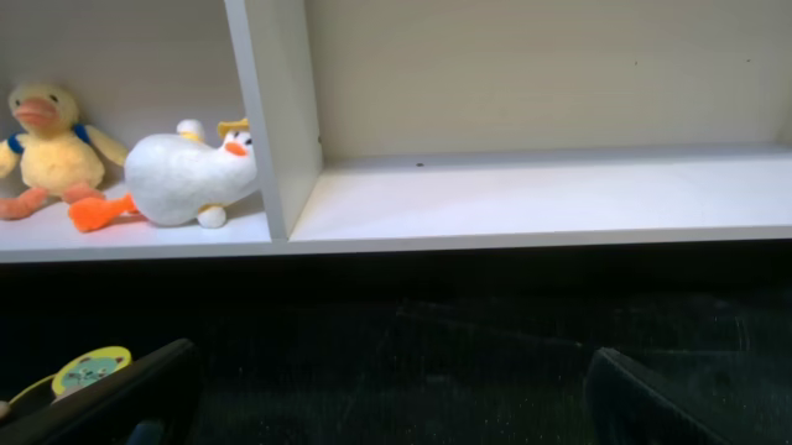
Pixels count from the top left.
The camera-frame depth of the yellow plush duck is 38.3 cm.
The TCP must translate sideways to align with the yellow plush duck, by 32.1 cm left.
